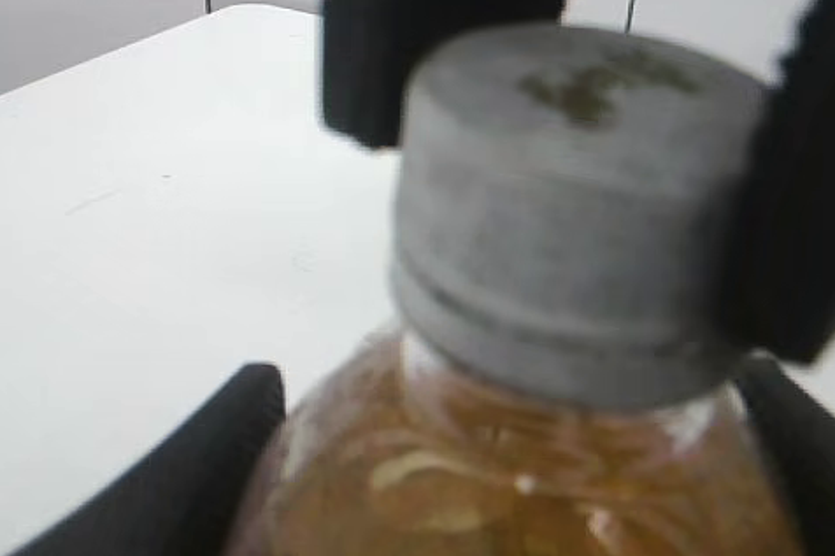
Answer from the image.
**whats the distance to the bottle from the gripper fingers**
45 millimeters

